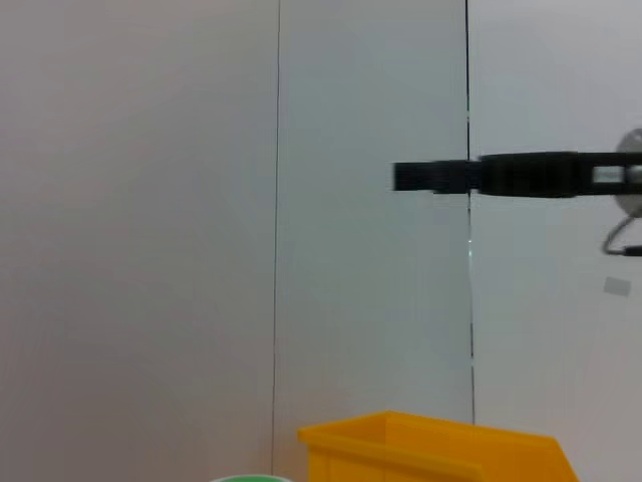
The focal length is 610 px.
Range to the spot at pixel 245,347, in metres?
0.580 metres

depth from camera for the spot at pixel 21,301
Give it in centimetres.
43.3 centimetres

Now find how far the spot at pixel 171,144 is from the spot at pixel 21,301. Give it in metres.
0.181 metres

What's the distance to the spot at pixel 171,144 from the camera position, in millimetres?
533 millimetres

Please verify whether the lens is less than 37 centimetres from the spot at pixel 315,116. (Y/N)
N

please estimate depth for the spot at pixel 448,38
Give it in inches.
35.7 inches

